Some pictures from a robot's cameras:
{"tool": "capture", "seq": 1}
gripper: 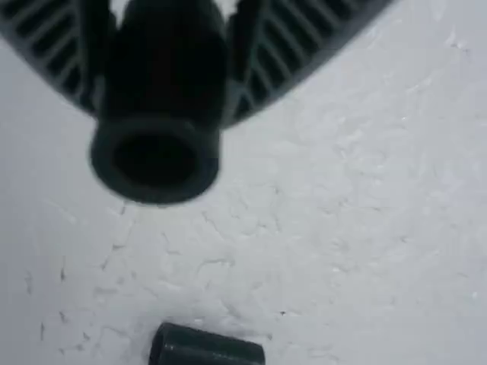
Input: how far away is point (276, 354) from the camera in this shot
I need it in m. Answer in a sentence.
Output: Point (276, 354) is at a depth of 0.206 m.
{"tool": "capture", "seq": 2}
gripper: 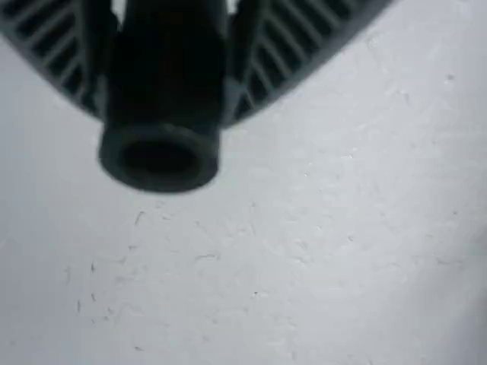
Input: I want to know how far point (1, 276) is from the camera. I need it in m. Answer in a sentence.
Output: In this image, the depth of point (1, 276) is roughly 0.338 m.
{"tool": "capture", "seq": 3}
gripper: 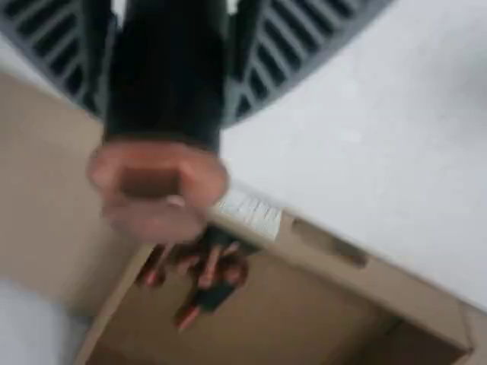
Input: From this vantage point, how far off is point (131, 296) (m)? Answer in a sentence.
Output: The camera is separated from point (131, 296) by 0.319 m.
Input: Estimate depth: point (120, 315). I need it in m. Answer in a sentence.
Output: In camera coordinates, point (120, 315) has a depth of 0.316 m.
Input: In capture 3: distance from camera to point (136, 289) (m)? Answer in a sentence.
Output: Point (136, 289) lies at roughly 0.321 m from the camera.
